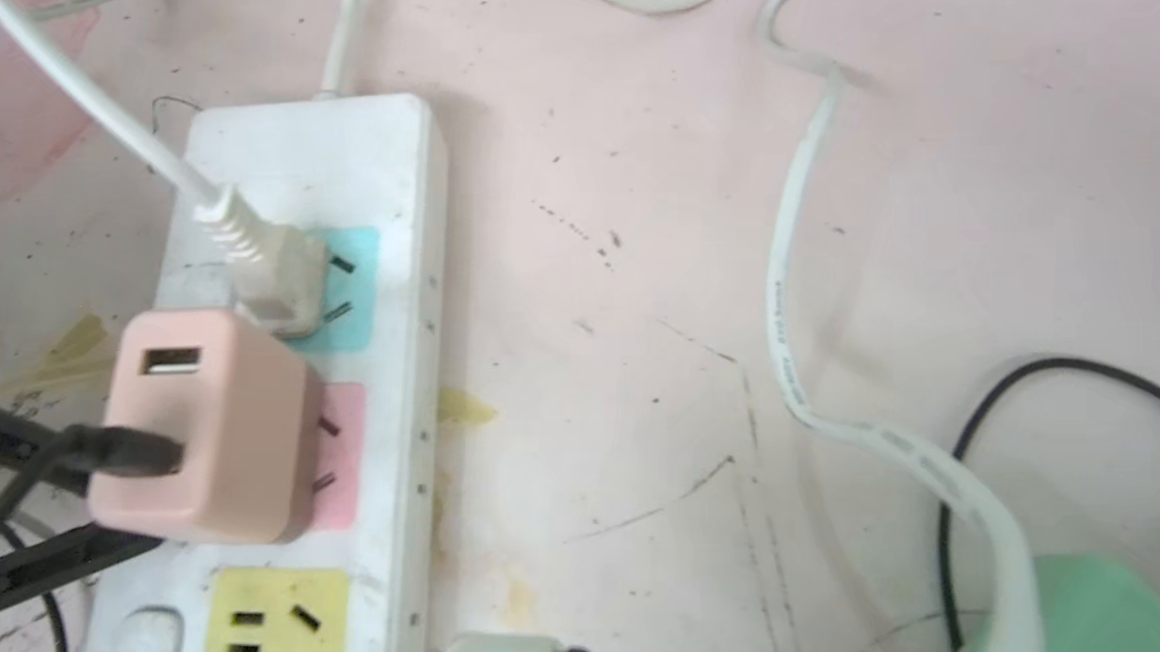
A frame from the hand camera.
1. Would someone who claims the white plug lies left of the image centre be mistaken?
No.
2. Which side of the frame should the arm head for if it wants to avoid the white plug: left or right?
Right.
